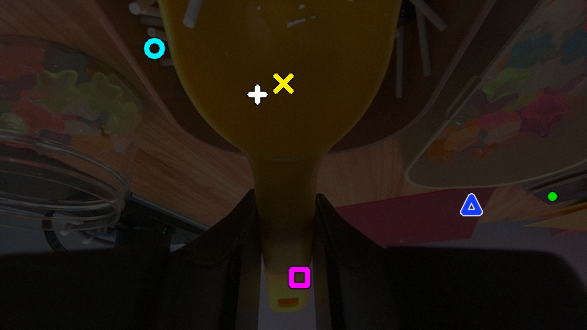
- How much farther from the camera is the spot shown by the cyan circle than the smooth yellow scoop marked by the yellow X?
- 0.9 in
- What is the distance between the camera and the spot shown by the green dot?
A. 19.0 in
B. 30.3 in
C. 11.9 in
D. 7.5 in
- C
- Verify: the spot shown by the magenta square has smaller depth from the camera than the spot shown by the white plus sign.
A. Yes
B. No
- B
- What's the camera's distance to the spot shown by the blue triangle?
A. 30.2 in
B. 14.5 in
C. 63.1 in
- B
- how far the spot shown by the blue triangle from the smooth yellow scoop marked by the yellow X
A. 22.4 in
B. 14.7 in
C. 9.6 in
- B
